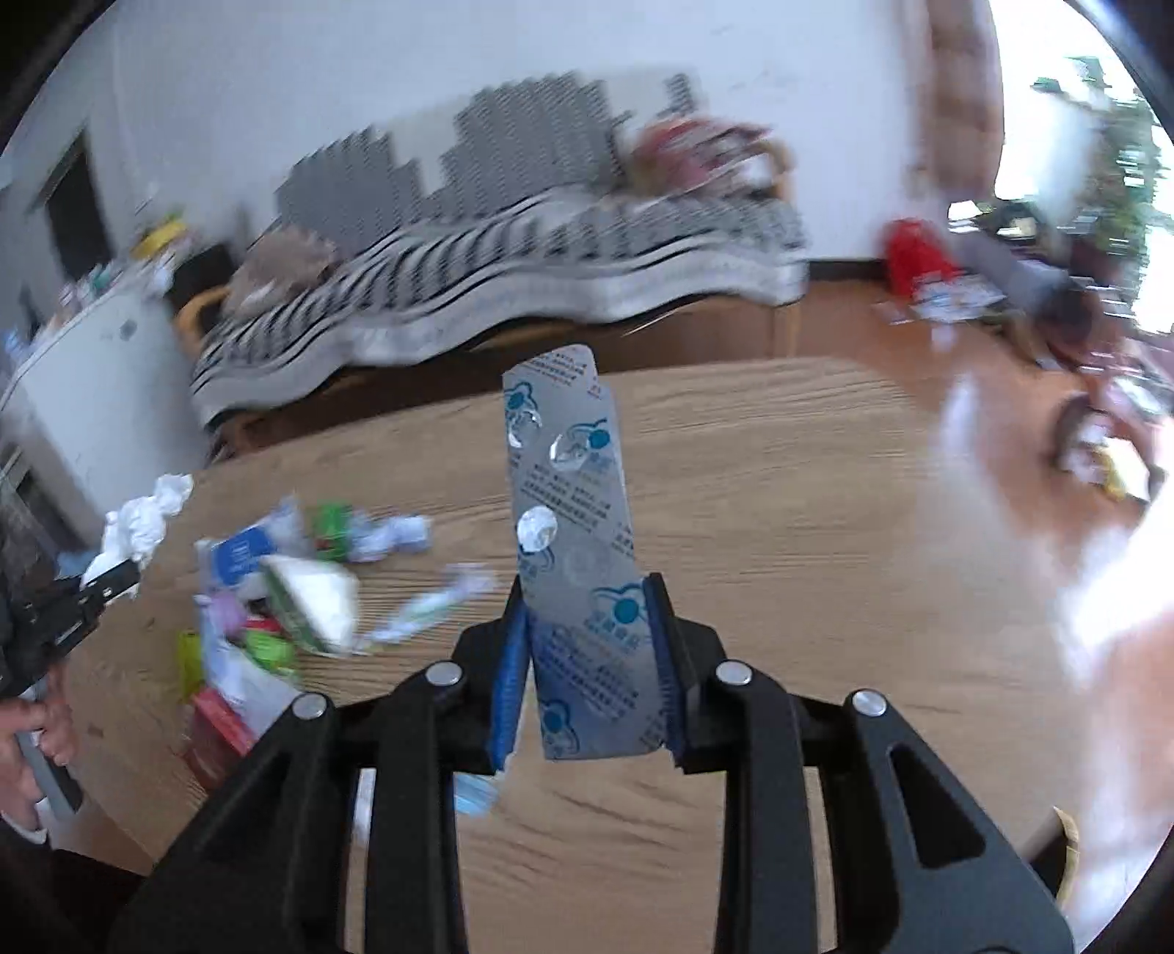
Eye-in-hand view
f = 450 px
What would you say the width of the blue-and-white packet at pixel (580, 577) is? 3.0 centimeters
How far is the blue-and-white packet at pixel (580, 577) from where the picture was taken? 10.9 centimeters
